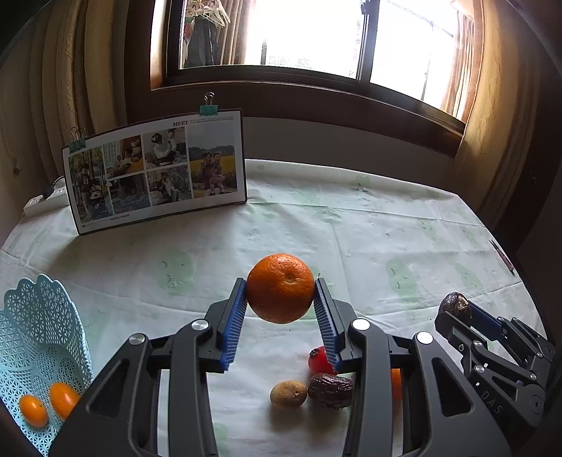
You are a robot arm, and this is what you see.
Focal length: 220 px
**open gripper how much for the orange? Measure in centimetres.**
3.7

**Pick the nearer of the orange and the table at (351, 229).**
orange

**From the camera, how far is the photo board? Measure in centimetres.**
26.0

